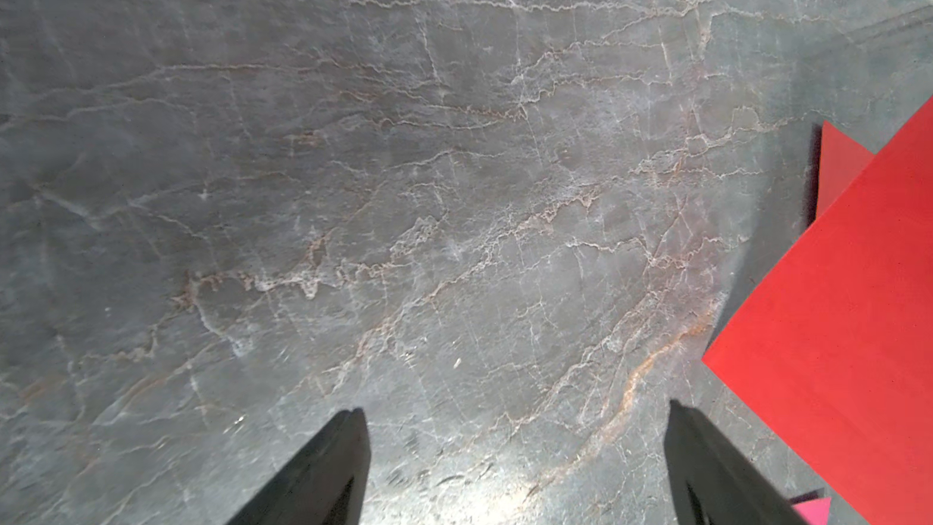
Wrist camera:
What's the approach distance from the fingertips to the red sheet at (895, 349) (cm)? Return JSON. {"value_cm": 9.3}
To center the gripper on the red sheet at (895, 349), go left or right? Return JSON. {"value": "right"}
